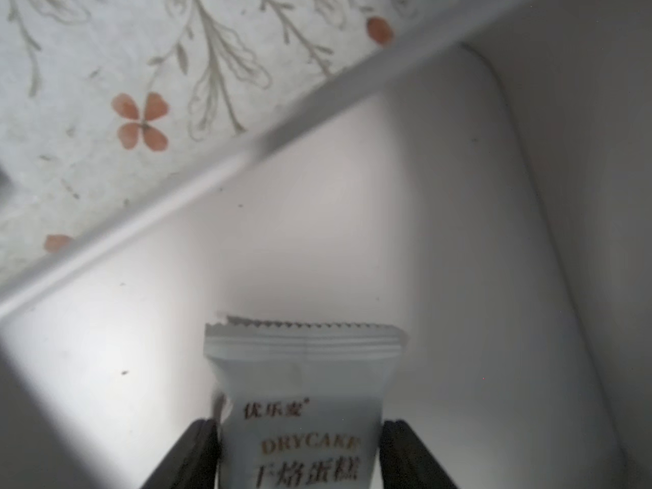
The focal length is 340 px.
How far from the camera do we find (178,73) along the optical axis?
0.083m

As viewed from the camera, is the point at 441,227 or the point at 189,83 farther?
the point at 441,227

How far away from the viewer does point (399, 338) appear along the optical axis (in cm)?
10.7

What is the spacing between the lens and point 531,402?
0.127m

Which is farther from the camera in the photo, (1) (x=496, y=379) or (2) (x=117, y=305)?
(1) (x=496, y=379)

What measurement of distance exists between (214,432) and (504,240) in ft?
0.330

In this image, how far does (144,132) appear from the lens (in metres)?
0.083

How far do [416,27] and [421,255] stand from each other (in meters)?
0.059

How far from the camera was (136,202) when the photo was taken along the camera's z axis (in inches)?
3.38

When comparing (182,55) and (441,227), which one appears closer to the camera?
(182,55)

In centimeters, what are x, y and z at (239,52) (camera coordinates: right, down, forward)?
(-2.2, -4.5, 8.5)

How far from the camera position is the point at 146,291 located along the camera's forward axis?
0.295 ft

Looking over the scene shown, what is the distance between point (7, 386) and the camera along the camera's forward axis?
8.6 centimetres

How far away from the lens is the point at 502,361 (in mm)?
121

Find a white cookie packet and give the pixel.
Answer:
(299, 393)

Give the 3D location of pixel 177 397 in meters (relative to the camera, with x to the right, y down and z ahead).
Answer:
(-0.044, 0.041, 0.097)

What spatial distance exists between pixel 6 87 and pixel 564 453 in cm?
20.5

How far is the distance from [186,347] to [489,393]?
0.333 feet
